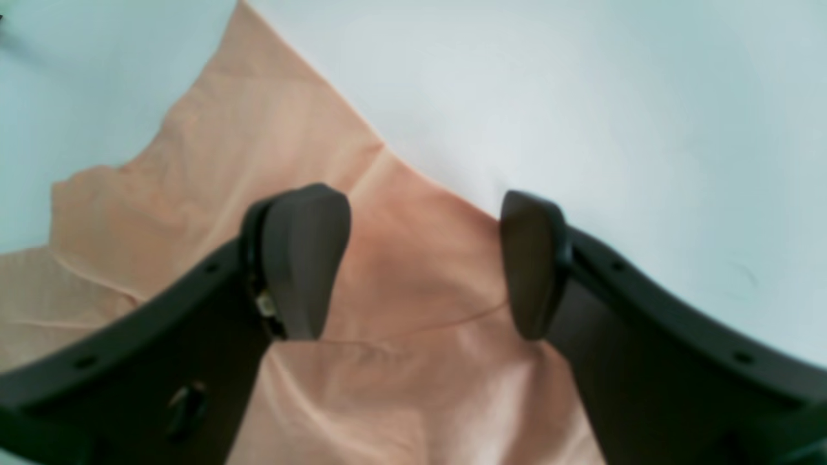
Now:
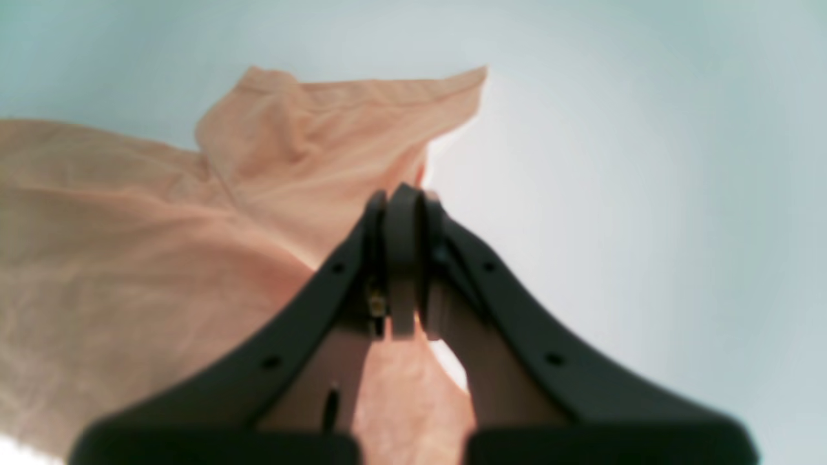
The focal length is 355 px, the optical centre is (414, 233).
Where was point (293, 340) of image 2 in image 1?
on the gripper
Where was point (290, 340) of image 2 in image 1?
on the gripper
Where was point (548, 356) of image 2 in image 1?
on the gripper
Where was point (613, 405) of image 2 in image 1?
on the gripper
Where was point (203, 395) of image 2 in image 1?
on the gripper
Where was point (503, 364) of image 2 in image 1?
on the gripper
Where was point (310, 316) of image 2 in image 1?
on the gripper
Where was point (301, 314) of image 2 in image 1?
on the gripper
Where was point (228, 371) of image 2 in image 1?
on the gripper
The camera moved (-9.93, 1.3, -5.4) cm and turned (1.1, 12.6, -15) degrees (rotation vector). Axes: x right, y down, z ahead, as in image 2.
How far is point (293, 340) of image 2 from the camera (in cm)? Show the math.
In image 1: it moves with the camera, so can't triangulate
Depth by eye ~ 6.4 cm
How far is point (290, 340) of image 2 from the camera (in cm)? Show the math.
In image 1: it moves with the camera, so can't triangulate
Depth by eye ~ 6.4 cm
